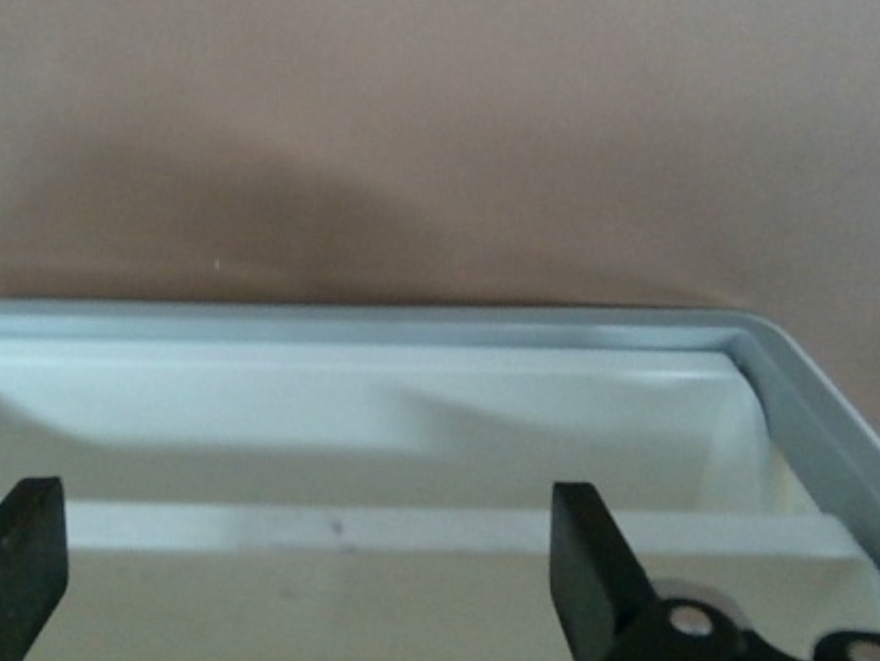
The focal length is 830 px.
Q: What is the current distance between the fingertips and the white drawer at (315, 430)?
A: I estimate 0.094 m.
